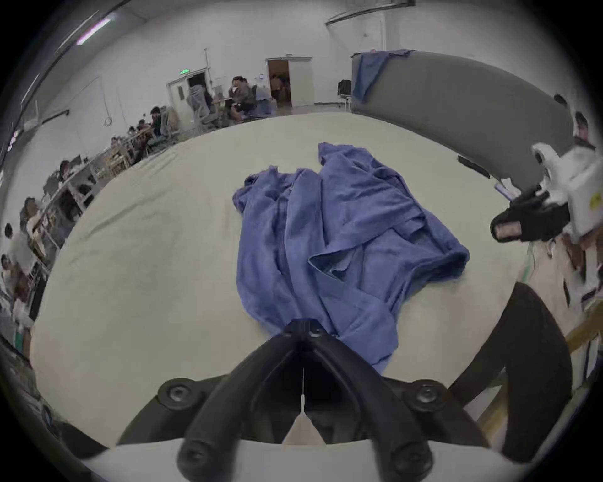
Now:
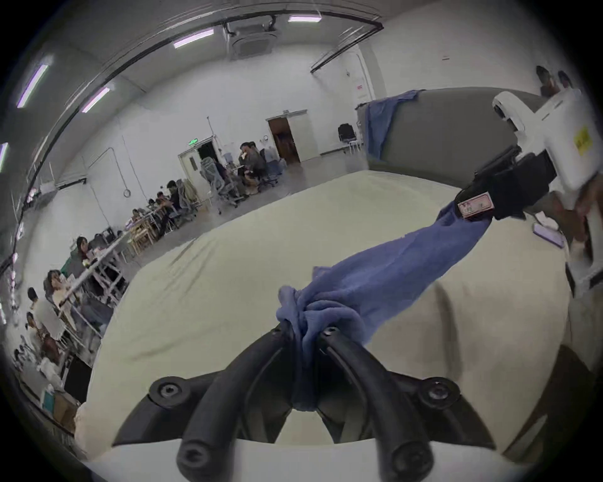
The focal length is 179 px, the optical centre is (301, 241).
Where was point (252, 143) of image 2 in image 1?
[246, 79]
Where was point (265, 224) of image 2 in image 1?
[237, 132]
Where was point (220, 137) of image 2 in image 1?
[214, 70]
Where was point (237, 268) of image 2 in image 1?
[201, 156]
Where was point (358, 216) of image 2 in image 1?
[322, 130]
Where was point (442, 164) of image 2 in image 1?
[418, 116]
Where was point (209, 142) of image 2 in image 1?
[201, 73]
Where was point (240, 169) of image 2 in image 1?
[227, 101]
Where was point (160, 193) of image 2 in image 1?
[142, 121]
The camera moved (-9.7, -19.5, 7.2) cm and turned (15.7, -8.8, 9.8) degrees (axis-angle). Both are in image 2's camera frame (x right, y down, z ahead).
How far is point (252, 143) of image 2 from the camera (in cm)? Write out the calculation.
In image 1: (246, 79)
Lens distortion: too large to triangulate
Depth by eye ~ 399.2 cm
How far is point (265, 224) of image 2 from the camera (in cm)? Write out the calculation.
In image 1: (237, 132)
Lens distortion: too large to triangulate
Depth by eye ~ 90.8 cm
